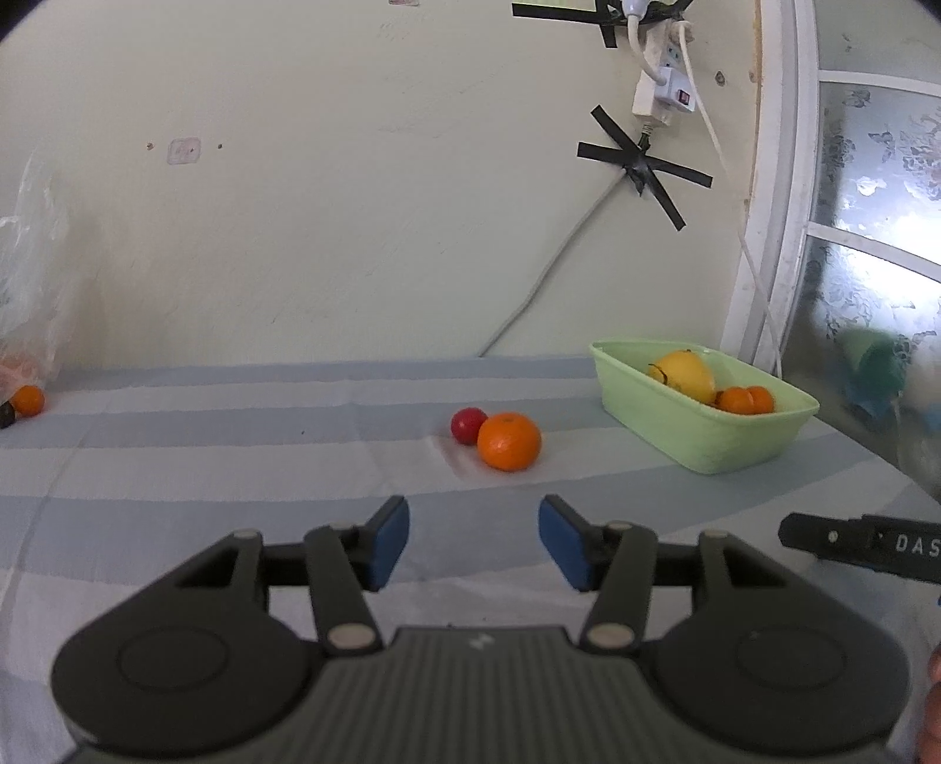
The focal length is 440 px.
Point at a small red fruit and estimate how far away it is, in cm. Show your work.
Location: (468, 425)
Endpoints: (459, 443), (474, 407)
Size in pixels = √((474 − 459)² + (443 − 407)²) = 39 px
True size ≈ 2.5 cm
Depth = focal length × true size ÷ size in pixels = 440 × 2.5 ÷ 39 = 28.2 cm
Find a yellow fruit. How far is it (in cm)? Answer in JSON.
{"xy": [686, 377], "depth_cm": 32.4}
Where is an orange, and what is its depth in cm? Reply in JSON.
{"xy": [509, 442], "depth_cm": 25.2}
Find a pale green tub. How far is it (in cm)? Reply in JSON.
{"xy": [724, 447], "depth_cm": 26.0}
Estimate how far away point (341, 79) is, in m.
0.313
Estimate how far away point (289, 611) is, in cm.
14.2
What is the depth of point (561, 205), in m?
0.450
